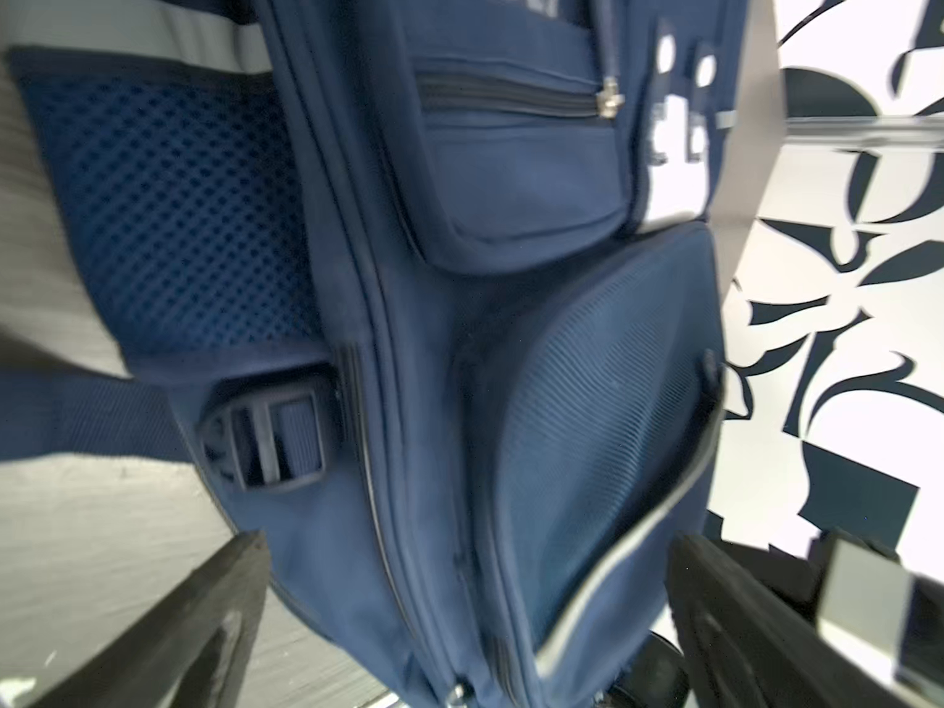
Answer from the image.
### how much sideways and how much vertical for the gripper to target the bag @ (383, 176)
Measure in centimeters. Positive means left and down.
+1.7, -7.3

